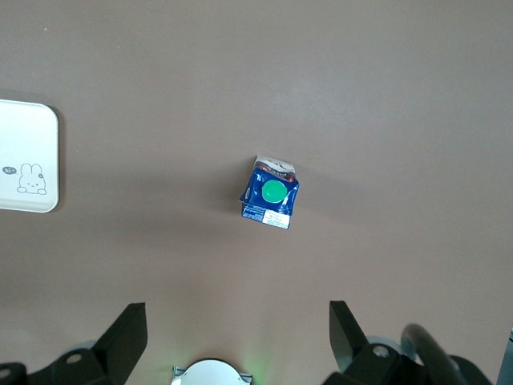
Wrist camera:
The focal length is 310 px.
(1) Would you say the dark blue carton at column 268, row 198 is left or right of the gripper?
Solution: Should be right.
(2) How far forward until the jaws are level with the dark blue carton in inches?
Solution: Approximately 11.2 inches.
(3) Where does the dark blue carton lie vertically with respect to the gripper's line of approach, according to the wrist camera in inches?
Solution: Should be 0.8 inches up.
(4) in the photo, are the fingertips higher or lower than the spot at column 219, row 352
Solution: In the photo, the fingertips appear higher than the spot at column 219, row 352.
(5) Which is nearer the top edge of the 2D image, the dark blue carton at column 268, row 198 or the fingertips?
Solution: The dark blue carton at column 268, row 198 is nearer the top of the 2D image than the fingertips.
